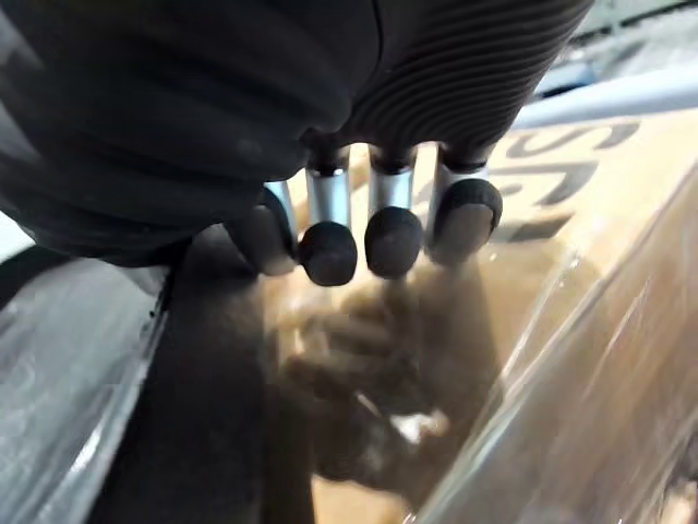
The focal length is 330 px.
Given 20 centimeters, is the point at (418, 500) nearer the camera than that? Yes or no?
Yes

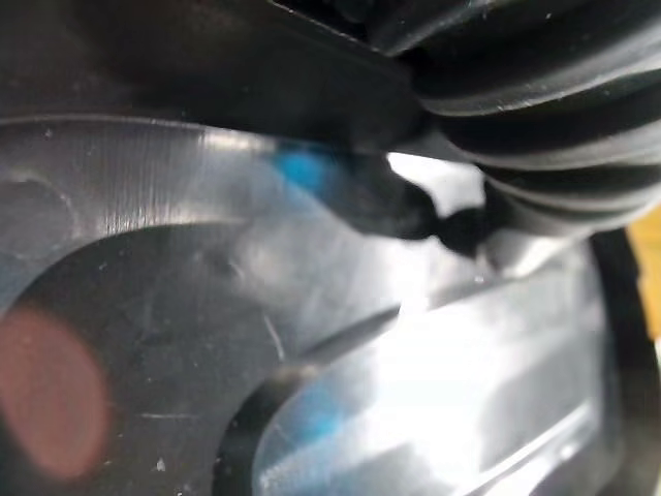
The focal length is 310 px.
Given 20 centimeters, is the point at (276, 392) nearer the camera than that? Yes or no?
Yes

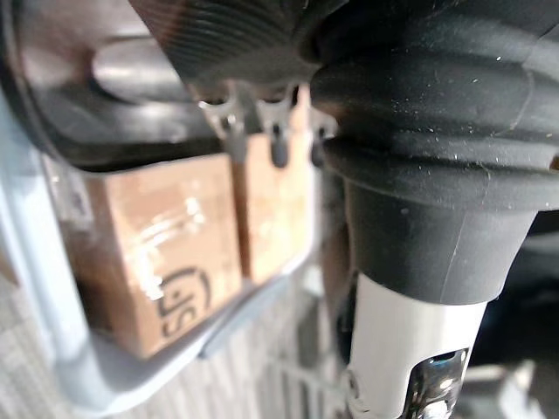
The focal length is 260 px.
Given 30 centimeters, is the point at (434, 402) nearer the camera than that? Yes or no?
Yes

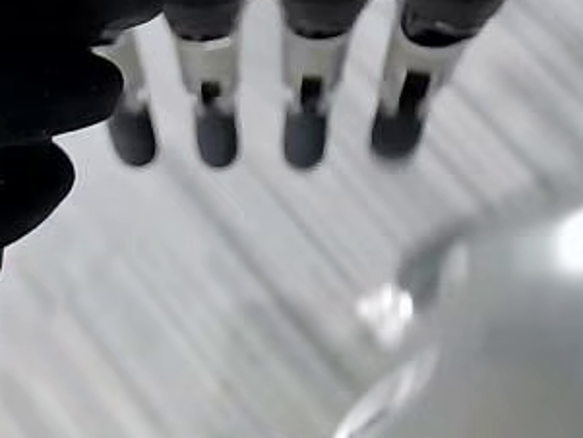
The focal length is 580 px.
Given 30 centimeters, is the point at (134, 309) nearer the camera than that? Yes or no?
No

